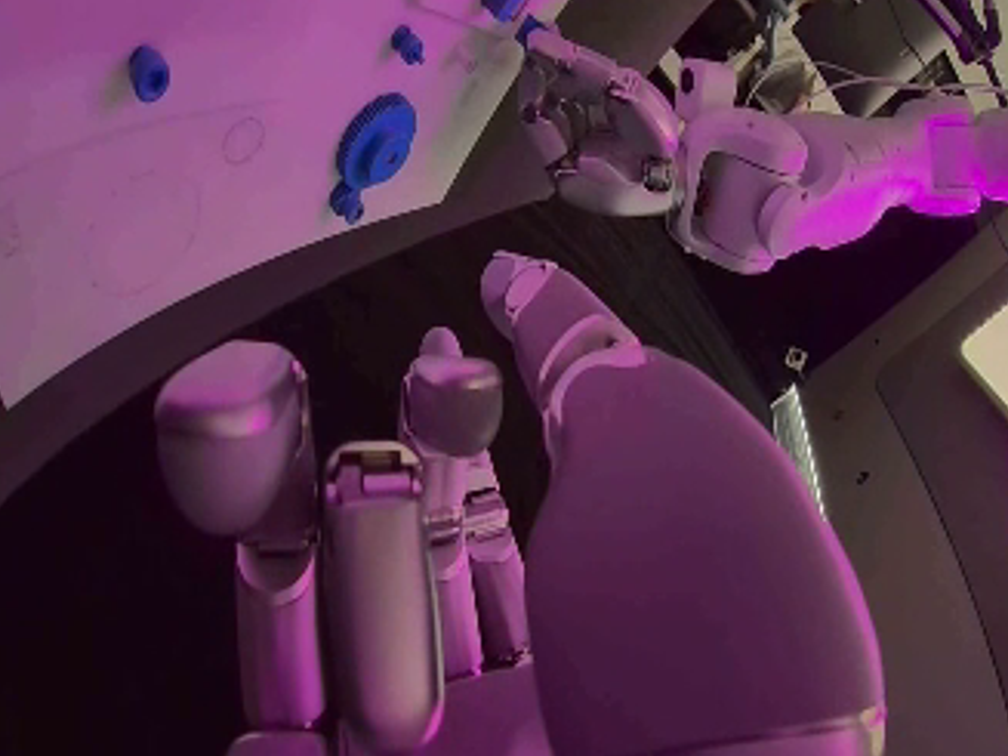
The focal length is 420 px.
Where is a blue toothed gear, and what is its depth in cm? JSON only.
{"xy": [374, 146], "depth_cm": 23.0}
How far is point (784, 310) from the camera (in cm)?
253.5
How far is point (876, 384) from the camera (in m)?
1.923
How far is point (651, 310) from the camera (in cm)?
190.2
